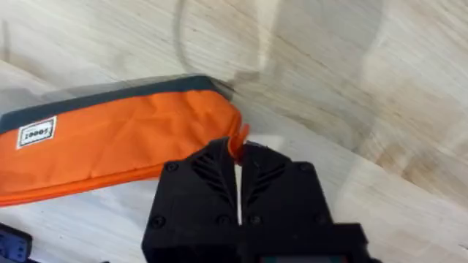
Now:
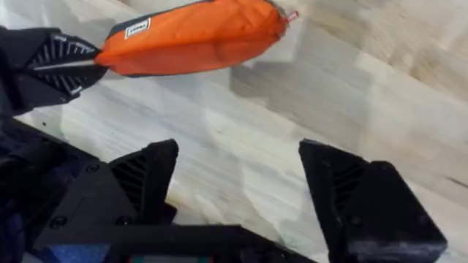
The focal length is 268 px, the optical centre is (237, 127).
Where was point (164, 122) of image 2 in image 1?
[101, 205]
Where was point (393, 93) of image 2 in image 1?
[379, 193]
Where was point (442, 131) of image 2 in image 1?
[433, 232]
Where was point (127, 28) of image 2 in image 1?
[21, 129]
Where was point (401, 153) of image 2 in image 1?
[385, 249]
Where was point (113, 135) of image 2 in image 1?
[40, 214]
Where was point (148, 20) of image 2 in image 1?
[53, 120]
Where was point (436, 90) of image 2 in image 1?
[431, 193]
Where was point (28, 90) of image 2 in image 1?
out of view
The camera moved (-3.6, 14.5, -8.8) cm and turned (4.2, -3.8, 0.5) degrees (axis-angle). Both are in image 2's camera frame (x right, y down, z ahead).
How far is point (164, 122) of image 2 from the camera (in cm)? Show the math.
Match in image 1: (101, 205)
Lens distortion: small
With the camera's turn undone = (101, 205) rotated by (-4.2, 3.8, -0.5) degrees = (120, 225)
Parallax in y = 225 − 122 = 103 px
Pixels from centre = 225 − 127 = 98 px
Depth = (focal length × move down − pixels from centre × move ahead) ÷ parallax = (268 × 14.5 − 98 × (-8.8)) ÷ 103 = (3886 − (-862.4)) ÷ 103 = 4748.4 ÷ 103 = 46.1 cm
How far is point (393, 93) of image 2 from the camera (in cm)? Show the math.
Match in image 1: (379, 193)
Lens distortion: small
With the camera's turn undone = (379, 193) rotated by (-4.2, 3.8, -0.5) degrees = (407, 216)
Parallax in y = 216 − 93 = 123 px
Pixels from centre = 216 − 127 = 89 px
Depth = (focal length × move down − pixels from centre × move ahead) ÷ parallax = (268 × 14.5 − 89 × (-8.8)) ÷ 123 = (3886 − (-783.2)) ÷ 123 = 4669.2 ÷ 123 = 38.0 cm
